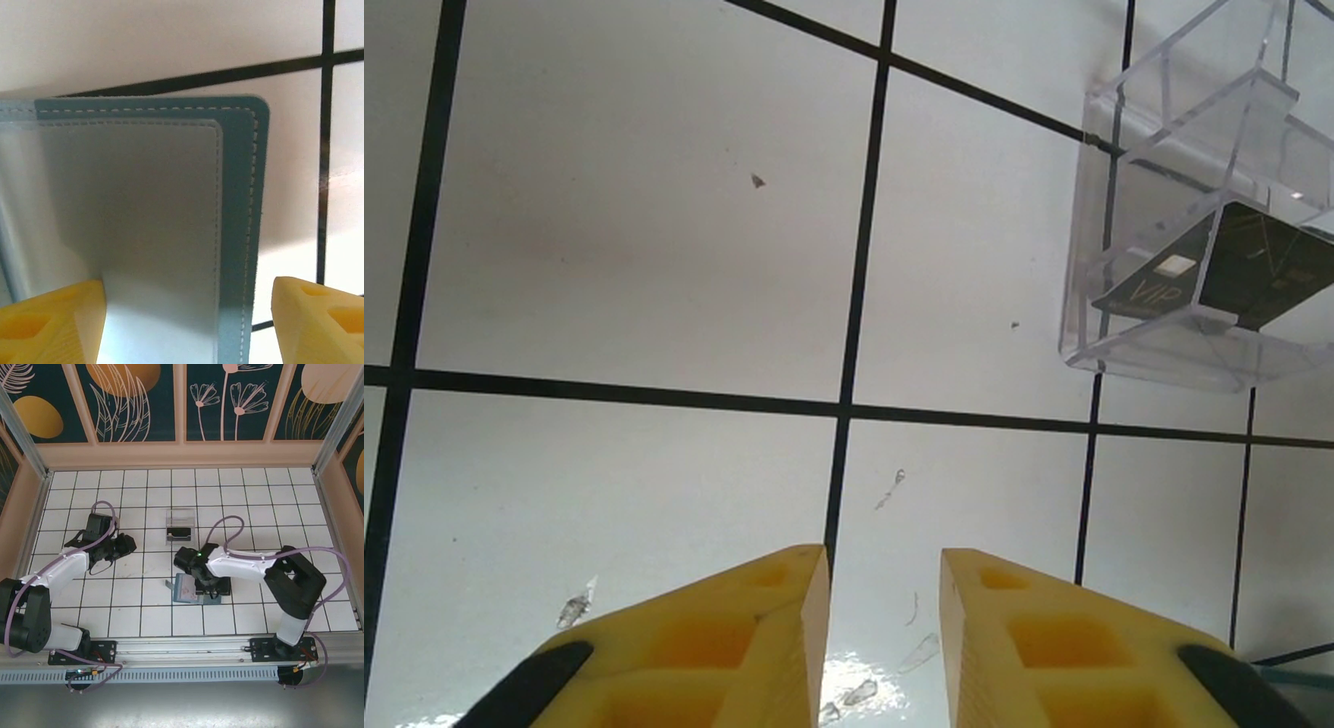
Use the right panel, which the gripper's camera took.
Question: From the wrist cam's point of view, where is the dark card seen at <1270, 262> relative to the gripper's aim, horizontally and vertically? No need to be exact.
Answer: 0.13 meters right and 0.01 meters up

Question: So how far away from us is the dark card seen at <1270, 262> in this picture? No need to be exact.
Answer: 0.21 meters

